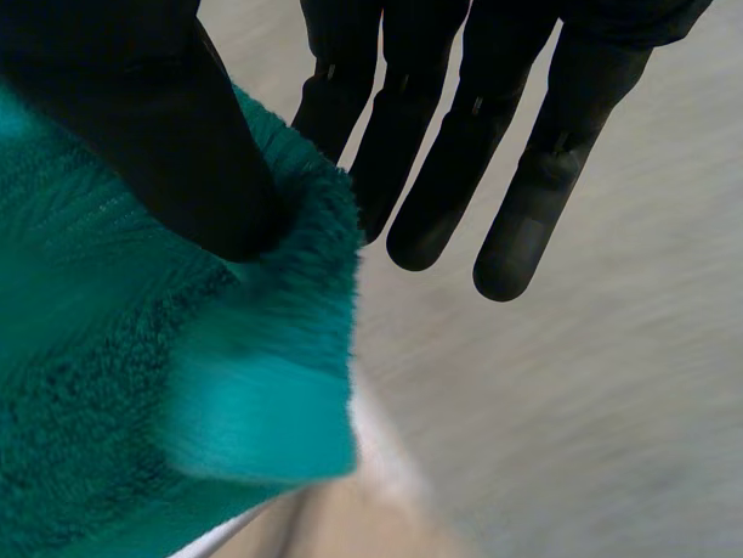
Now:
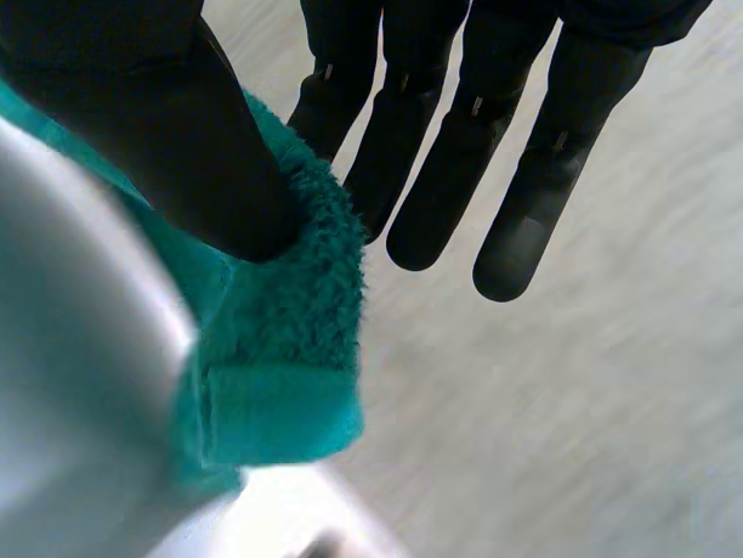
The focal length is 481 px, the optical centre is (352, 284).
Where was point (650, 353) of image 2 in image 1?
[682, 335]
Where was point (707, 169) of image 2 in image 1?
out of view
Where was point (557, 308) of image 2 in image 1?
[600, 276]
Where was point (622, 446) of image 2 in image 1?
[631, 415]
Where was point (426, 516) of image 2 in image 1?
[436, 437]
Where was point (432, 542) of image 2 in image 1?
[437, 460]
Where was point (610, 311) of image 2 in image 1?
[652, 289]
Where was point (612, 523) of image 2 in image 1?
[604, 478]
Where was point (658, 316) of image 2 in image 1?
[701, 302]
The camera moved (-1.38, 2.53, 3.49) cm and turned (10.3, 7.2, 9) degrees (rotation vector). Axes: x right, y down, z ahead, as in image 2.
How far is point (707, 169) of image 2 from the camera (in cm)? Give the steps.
Match in image 1: out of view, so can't triangulate
Depth ≈ 49.0 cm
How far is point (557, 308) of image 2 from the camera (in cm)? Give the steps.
Match in image 1: (600, 276)
Lens distortion: small
Without the rotation = (600, 276) rotated by (-10.3, -7.2, -9) degrees = (532, 328)
Shift in x = 532 - 557 = -25 px
Pixels from centre = 532 - 352 = 180 px
Depth = (focal length × move right - pixels from centre × move ahead) / shift = (481 × (-1.38) - 180 × 3.49) / (-25) = (-663.78 - 628.2) / (-25) = -1291.98 / (-25) = 51.7 cm
